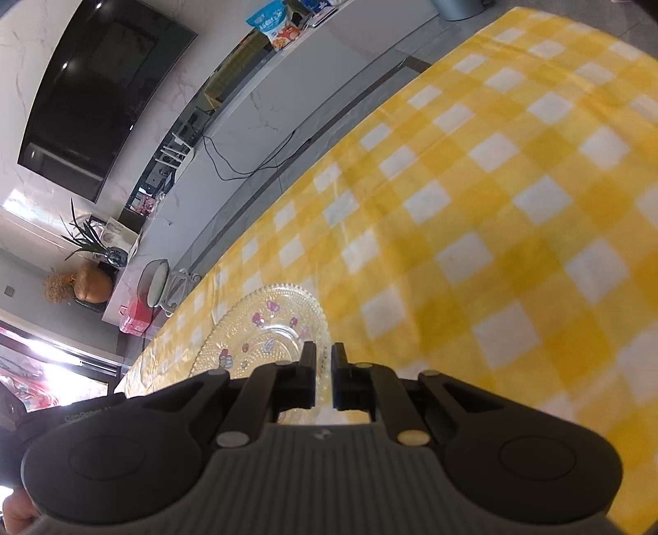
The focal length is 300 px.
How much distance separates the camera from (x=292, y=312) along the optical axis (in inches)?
7.17

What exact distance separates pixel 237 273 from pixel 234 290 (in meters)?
0.023

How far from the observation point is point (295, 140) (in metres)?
1.353

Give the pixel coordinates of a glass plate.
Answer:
(267, 329)

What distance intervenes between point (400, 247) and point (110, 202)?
7.047 ft

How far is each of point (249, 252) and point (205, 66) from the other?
1.474 metres

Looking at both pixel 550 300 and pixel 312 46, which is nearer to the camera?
pixel 550 300

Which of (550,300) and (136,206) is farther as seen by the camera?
(136,206)

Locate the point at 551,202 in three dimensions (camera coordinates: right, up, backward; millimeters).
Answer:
(136, 45, -145)

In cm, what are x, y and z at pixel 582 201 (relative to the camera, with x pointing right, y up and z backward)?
(15.2, 4.4, -12.9)

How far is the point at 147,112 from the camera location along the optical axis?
133.0 cm

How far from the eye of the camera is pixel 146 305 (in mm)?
1947

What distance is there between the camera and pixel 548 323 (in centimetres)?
12.8

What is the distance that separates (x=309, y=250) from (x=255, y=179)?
52.50 inches

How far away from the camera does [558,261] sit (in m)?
0.133

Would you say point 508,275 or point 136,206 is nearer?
point 508,275

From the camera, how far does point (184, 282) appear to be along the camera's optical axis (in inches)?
58.24

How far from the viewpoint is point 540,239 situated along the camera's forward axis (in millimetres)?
144
